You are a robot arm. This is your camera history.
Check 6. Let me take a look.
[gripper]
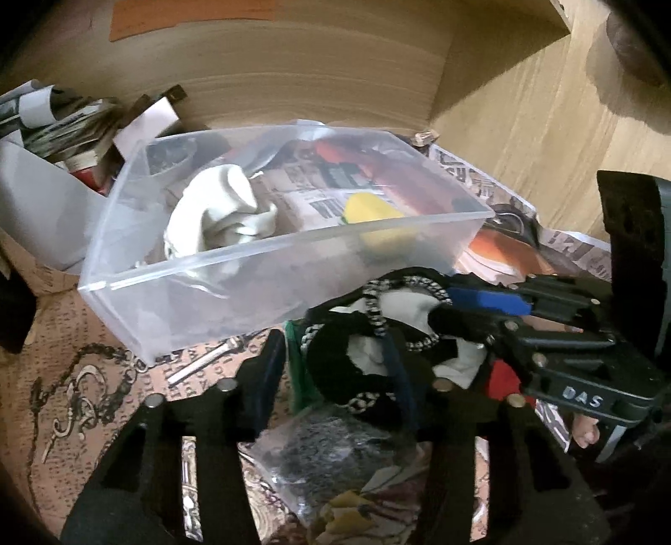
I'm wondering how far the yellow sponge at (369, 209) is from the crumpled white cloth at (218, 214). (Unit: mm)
123 millimeters
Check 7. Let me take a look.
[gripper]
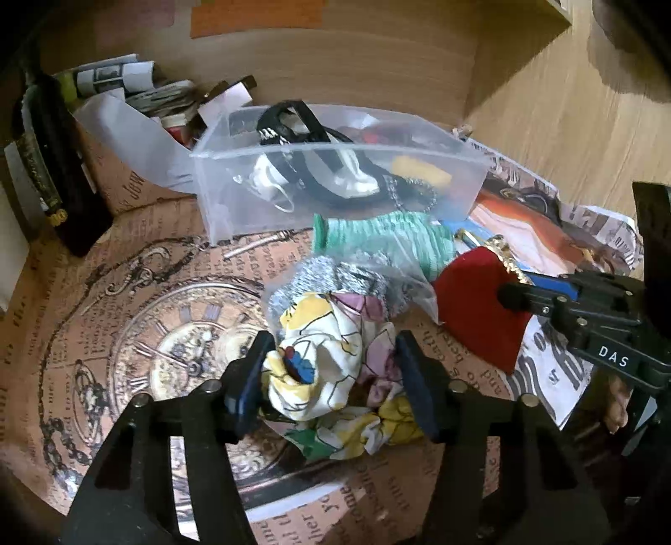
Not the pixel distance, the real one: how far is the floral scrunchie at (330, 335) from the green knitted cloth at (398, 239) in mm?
109 millimeters
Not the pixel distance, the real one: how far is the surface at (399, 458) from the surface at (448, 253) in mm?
139 millimeters
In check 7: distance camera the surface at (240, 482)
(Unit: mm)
81 millimeters
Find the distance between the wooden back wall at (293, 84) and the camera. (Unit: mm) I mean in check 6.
284 millimeters
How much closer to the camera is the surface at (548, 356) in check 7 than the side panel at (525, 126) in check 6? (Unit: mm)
129 millimeters
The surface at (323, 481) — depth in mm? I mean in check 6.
75 millimeters
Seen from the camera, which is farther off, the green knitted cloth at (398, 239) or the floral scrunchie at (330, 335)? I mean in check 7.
The green knitted cloth
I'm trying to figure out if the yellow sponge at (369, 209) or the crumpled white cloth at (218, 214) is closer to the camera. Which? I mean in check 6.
The crumpled white cloth
